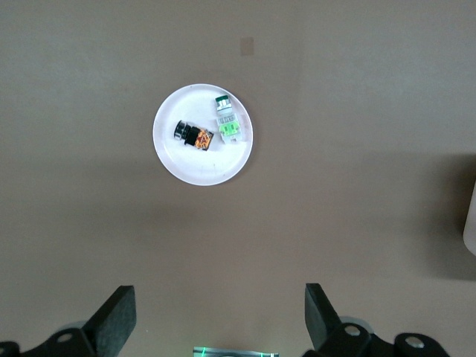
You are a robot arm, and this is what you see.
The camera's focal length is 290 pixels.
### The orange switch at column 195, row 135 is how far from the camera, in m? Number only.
0.517

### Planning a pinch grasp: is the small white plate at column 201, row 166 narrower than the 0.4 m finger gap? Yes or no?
yes

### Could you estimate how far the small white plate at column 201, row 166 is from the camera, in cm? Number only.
55.7

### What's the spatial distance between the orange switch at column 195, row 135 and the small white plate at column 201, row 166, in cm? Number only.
6.6

